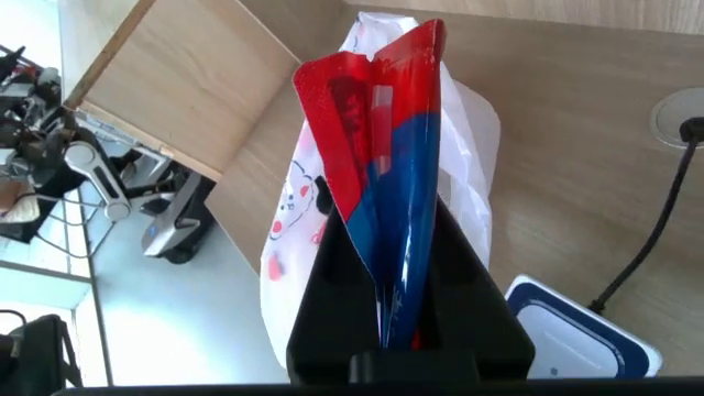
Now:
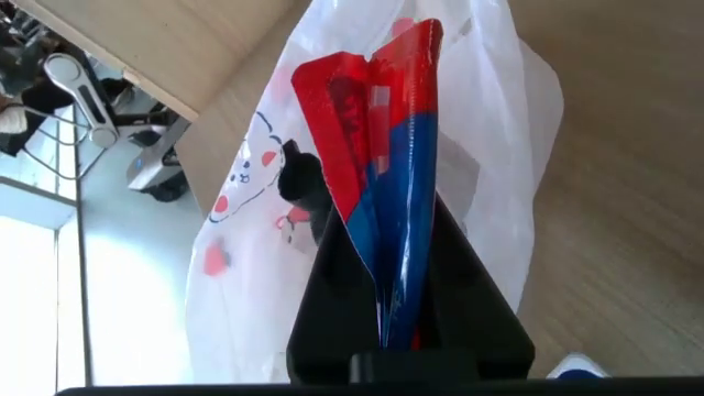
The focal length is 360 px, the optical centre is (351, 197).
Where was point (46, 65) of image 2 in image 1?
[66, 153]
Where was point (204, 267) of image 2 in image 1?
[268, 275]
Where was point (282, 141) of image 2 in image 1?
[312, 178]
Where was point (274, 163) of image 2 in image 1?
[308, 194]
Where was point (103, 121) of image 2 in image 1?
[117, 196]
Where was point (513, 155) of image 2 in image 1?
[467, 163]
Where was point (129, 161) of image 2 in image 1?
[142, 230]
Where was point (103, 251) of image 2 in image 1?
[122, 321]
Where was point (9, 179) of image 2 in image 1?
[22, 265]
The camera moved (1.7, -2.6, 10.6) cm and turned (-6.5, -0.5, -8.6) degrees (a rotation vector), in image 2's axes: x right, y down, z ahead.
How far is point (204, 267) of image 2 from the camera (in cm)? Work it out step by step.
Match in image 1: (268, 275)
Lens distortion: small
Corrected for the turn = (268, 275) rotated by (6.5, 0.5, 8.6) degrees = (265, 220)
Disparity in x = 265 − 204 = 61 px
Pixels from centre = 265 − 351 = -86 px
Depth = (focal length × move right − pixels from centre × move ahead) ÷ disparity = (360 × 1.7 − (-86) × 10.6) ÷ 61 = (612 − (-911.6)) ÷ 61 = 1523.6 ÷ 61 = 25.0 cm
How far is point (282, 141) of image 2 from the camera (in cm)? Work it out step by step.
Match in image 1: (312, 178)
Lens distortion: small
Corrected for the turn = (312, 178) rotated by (6.5, 0.5, 8.6) degrees = (321, 131)
Disparity in x = 321 − 282 = 39 px
Pixels from centre = 321 − 351 = -30 px
Depth = (focal length × move right − pixels from centre × move ahead) ÷ disparity = (360 × 1.7 − (-30) × 10.6) ÷ 39 = (612 − (-318)) ÷ 39 = 930 ÷ 39 = 23.8 cm
